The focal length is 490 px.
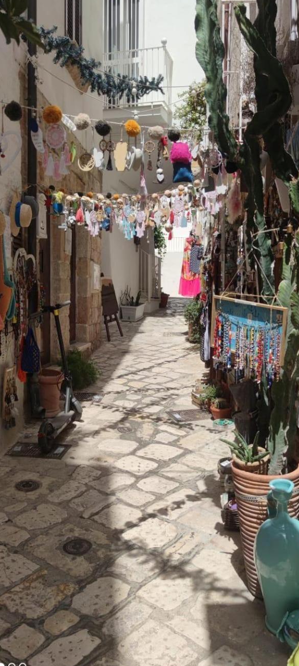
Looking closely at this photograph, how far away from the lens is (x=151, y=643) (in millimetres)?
2343

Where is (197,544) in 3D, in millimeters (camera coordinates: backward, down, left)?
(-3169, 1350, -304)

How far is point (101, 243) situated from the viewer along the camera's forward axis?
11.8 metres

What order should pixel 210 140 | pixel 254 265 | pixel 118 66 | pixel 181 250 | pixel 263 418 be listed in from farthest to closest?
pixel 181 250, pixel 118 66, pixel 210 140, pixel 254 265, pixel 263 418

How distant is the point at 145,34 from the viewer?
11.2 meters

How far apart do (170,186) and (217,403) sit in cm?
1092

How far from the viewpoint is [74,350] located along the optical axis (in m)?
7.14

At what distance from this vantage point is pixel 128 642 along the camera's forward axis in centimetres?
234

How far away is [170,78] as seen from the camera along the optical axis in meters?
10.7

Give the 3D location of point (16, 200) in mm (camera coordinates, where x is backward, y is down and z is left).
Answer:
(-4616, -1250, 1259)

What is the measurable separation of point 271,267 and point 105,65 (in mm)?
9309

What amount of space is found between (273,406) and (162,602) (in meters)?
1.30

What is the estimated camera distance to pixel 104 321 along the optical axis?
10.6m

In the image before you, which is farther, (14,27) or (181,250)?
(181,250)

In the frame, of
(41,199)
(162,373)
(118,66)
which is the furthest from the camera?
(118,66)

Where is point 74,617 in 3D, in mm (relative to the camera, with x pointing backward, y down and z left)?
(-2500, 1429, 376)

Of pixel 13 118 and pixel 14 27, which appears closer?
pixel 14 27

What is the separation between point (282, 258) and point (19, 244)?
274 centimetres

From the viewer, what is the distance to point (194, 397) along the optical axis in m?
6.19

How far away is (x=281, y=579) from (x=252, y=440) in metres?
1.10

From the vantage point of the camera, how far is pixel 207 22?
3189mm

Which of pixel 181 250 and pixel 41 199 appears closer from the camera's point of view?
pixel 41 199

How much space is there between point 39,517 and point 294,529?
1.90 metres
